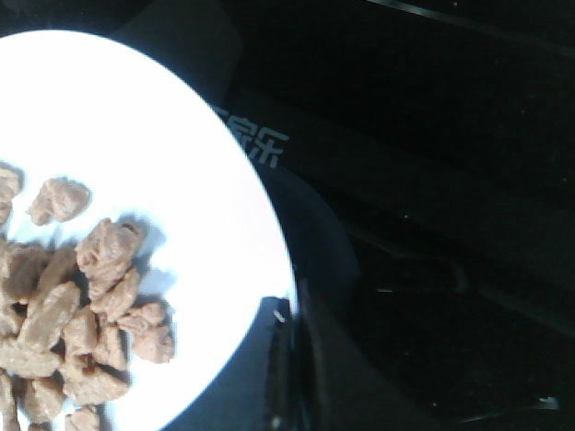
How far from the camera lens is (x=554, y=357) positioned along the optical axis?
0.502ft

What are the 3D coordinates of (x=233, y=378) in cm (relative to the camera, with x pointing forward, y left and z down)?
(7.8, 0.9, 2.8)

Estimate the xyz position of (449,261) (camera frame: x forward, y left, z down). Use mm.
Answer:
(166, -59, 16)

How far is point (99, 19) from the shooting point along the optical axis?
22.4 centimetres

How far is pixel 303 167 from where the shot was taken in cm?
18.4

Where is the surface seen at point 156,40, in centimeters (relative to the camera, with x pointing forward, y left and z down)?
(21.3, 6.2, -8.2)

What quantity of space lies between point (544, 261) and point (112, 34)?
0.693 ft

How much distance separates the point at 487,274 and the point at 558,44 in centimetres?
8.7

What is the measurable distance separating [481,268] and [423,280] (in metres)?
0.02

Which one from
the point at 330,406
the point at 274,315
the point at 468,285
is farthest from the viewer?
the point at 468,285

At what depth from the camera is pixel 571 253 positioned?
155 mm

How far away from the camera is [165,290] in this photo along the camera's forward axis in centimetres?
14.1

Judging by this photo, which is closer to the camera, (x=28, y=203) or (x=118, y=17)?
(x=28, y=203)

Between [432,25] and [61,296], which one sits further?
[432,25]

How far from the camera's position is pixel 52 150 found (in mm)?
149

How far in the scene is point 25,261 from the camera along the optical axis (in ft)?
0.47

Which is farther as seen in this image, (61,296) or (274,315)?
(61,296)

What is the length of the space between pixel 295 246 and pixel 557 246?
0.09 metres

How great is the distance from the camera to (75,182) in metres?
0.15

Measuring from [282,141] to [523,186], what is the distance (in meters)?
0.09

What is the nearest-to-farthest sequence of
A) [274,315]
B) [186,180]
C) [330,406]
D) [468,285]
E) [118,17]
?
[330,406] < [274,315] < [186,180] < [468,285] < [118,17]

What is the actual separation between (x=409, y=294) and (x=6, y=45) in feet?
0.50

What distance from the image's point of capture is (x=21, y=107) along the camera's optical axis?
14.3 centimetres
